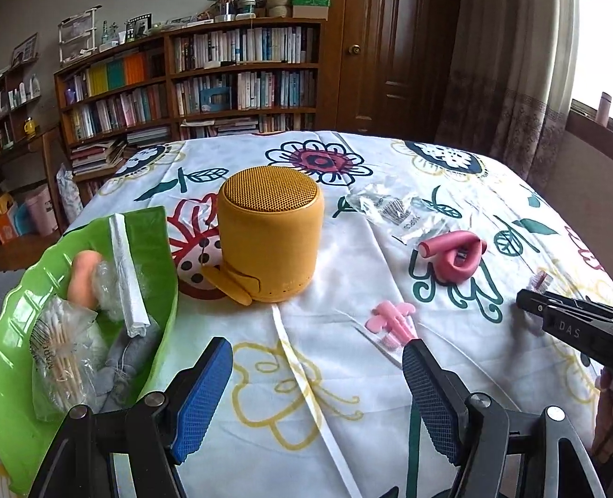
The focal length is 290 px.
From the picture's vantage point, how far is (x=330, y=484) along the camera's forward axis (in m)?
0.12

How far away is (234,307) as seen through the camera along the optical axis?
20.5 centimetres

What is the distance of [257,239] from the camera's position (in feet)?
0.54

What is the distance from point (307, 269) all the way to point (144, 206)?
0.776 ft

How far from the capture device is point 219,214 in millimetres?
176

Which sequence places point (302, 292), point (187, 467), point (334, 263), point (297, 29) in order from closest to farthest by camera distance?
1. point (187, 467)
2. point (302, 292)
3. point (334, 263)
4. point (297, 29)

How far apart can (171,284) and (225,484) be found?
0.13 m

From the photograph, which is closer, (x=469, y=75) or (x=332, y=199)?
(x=332, y=199)

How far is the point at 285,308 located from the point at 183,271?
0.10m

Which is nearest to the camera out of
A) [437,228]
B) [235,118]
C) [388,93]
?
[437,228]

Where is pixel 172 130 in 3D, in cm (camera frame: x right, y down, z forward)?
(-75.0, -67.4, 138.6)

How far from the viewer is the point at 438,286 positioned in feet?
0.75

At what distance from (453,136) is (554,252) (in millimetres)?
1467

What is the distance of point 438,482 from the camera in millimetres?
110

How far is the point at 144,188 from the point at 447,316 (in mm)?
393

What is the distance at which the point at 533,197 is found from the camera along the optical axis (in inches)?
15.71

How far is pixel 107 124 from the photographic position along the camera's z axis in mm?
1315

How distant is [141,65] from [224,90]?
53.9 centimetres

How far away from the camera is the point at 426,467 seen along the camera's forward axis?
0.390 feet

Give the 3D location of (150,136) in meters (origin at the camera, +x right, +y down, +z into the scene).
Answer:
(-0.905, -0.663, 1.389)

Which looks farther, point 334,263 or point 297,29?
point 297,29

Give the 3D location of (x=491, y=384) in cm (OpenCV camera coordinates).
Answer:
(13.2, 9.6, 15.7)
